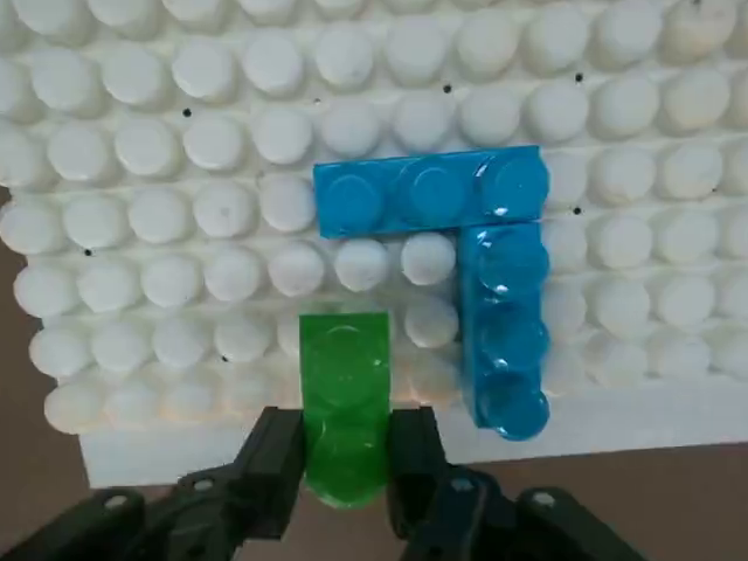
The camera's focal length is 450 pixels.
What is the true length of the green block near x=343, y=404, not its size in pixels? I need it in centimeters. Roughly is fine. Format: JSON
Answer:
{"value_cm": 6}
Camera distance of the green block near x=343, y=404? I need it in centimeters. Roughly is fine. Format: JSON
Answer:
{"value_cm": 13}
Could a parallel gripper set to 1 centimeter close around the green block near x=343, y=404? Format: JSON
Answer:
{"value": false}
